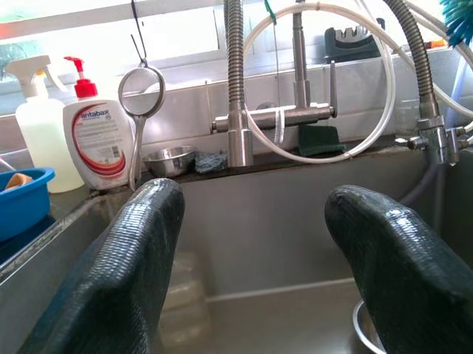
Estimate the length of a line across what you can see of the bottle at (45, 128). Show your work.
Actual size ≈ 20.2 cm
Opposite edges: (31, 58), (59, 192)
Size in pixels = √((59 − 31)² + (192 − 58)²) = 137 px
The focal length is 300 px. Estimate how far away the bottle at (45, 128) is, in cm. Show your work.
Distance = focal length × actual size ÷ size in pixels = 300 × 20.2 ÷ 137 = 44.2 cm
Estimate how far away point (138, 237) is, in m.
0.063
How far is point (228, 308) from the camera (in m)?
0.489
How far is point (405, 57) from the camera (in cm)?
38.7
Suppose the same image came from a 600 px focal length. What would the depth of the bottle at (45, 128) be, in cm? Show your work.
Distance = focal length × actual size ÷ size in pixels = 600 × 20.2 ÷ 137 = 88.5 cm
